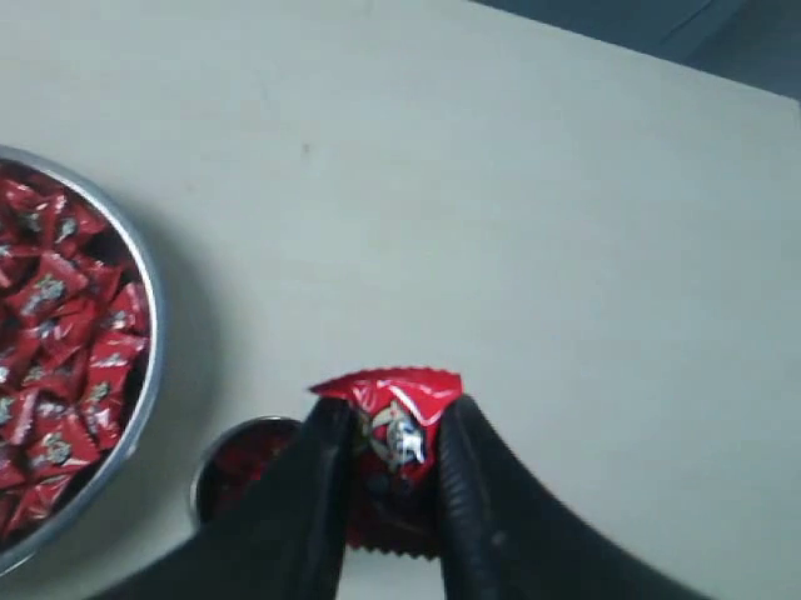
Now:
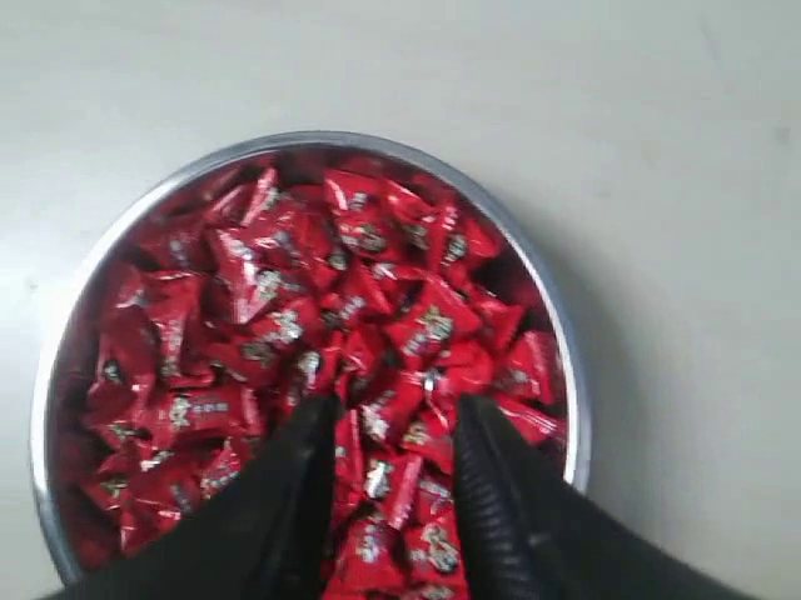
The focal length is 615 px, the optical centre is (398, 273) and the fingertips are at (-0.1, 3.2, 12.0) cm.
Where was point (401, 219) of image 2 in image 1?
[16, 209]
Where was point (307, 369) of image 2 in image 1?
out of view
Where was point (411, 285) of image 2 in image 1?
[27, 262]
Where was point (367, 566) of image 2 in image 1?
out of view
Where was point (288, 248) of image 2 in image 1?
out of view
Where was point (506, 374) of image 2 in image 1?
[110, 316]
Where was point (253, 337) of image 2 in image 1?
out of view
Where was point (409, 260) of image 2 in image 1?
[25, 241]
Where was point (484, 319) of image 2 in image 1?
[91, 278]
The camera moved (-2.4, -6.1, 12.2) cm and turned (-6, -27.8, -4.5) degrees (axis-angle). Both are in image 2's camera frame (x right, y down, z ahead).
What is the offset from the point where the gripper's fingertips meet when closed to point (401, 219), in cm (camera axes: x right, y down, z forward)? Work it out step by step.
In image 1: (16, 209)
Lens distortion: small
With the camera's turn undone = (16, 209) rotated by (6, 27.8, 4.5) degrees = (359, 141)
Disparity in y = 141 - 219 = -78 px
Pixels from centre = 141 - 273 = -132 px
Depth = (focal length · move down - pixels from centre · move ahead) / disparity = (615 · (-6.1) - (-132) · 12.2) / (-78) = (-3751.5 - (-1610.4)) / (-78) = -2141.1 / (-78) = 27.4 cm
Right of the camera = (x - centre x) · depth / focal length = (401 - 398) · 27.4 / 615 = 0.1 cm
Down from the camera = (y - centre y) · depth / focal length = (219 - 273) · 27.4 / 615 = -2.4 cm
From the fingertips = (right, down, depth) - fingertips = (0.1, -2.4, 27.4) - (-0.1, 3.2, 12.0) = (0.2, -5.6, 15.4) cm
Is that point where the fingertips would close? no
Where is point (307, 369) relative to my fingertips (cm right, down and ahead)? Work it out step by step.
In image 1: out of view, so can't triangulate
Depth ≈ 27.2 cm
Right of the camera = (x - centre x) · depth / focal length = (307 - 398) · 27.2 / 615 = -4.0 cm
Down from the camera = (y - centre y) · depth / focal length = (369 - 273) · 27.2 / 615 = 4.2 cm
From the fingertips = (right, down, depth) - fingertips = (-4.0, 4.2, 27.2) - (-0.1, 3.2, 12.0) = (-3.9, 1.0, 15.2) cm
Is that point where the fingertips would close? no
